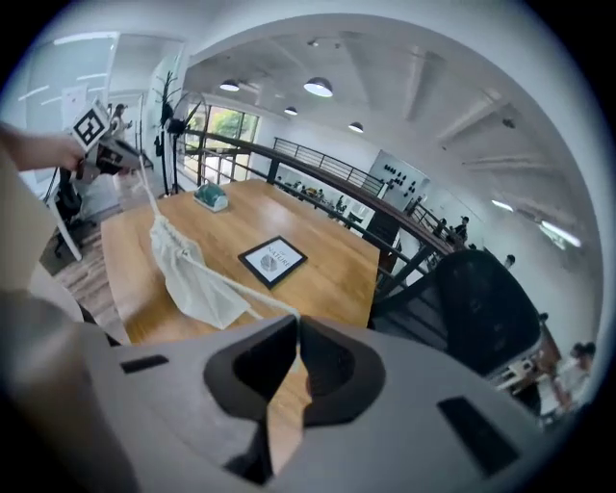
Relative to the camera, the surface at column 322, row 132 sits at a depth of 528.9 cm.
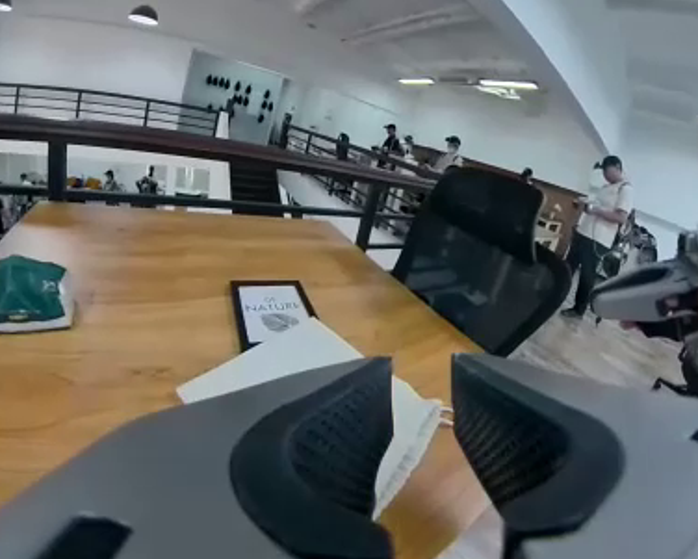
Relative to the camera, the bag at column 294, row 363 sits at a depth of 44.6 cm.
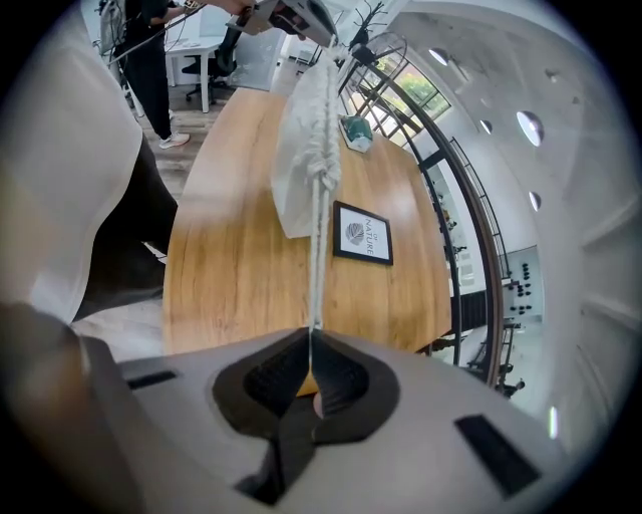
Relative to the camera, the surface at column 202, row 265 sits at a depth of 25.1 cm.
